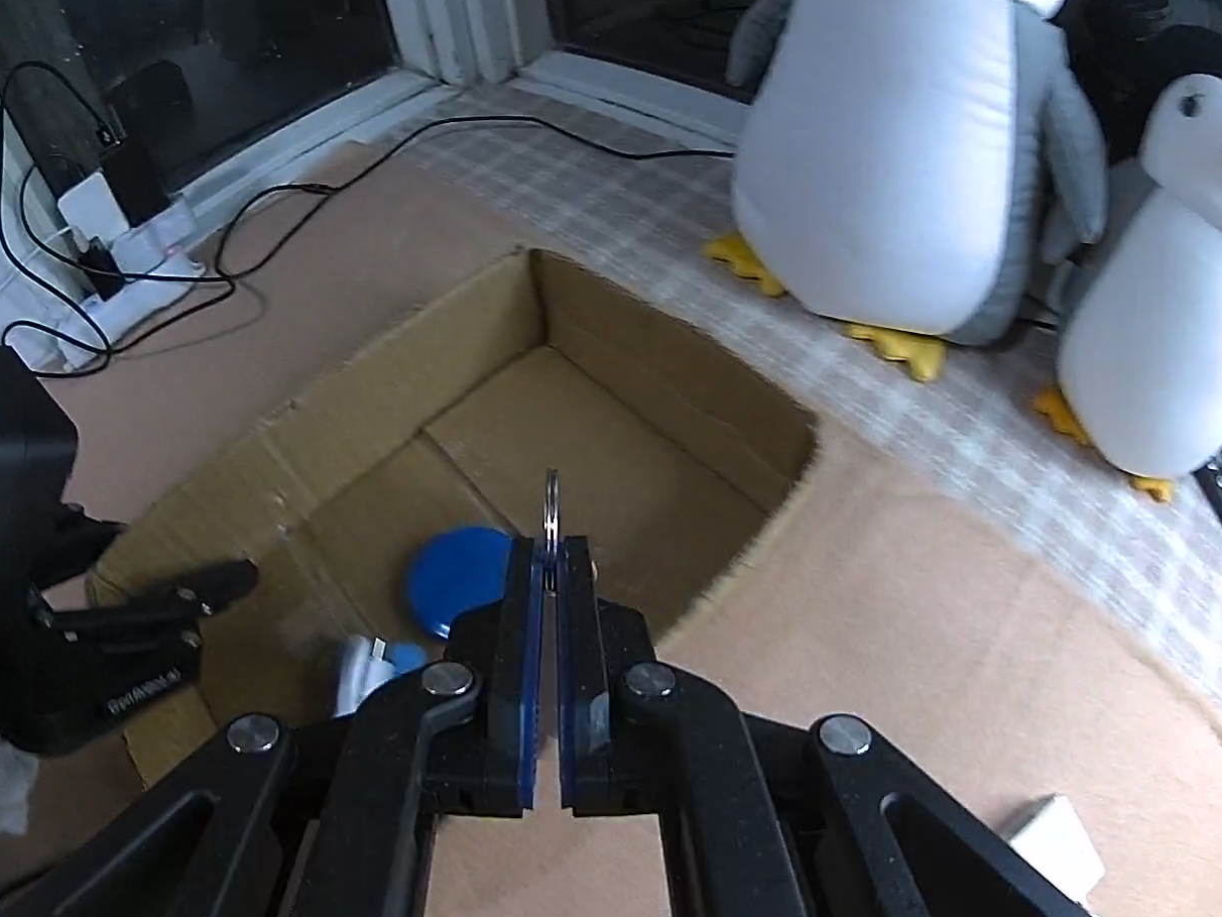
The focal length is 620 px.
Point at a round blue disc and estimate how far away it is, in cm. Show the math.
Pixel: (458, 575)
Opposite edges: (411, 609), (509, 536)
Span in the image = √((509 − 411)² + (609 − 536)²) = 122 px
True span ≈ 5.0 cm
Distance from the camera = focal length × true span / span in the image = 620 × 5.0 / 122 = 25.4 cm
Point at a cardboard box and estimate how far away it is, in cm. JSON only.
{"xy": [531, 370], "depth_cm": 31.5}
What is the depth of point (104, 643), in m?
0.162
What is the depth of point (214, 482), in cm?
23.5
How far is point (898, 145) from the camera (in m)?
0.225
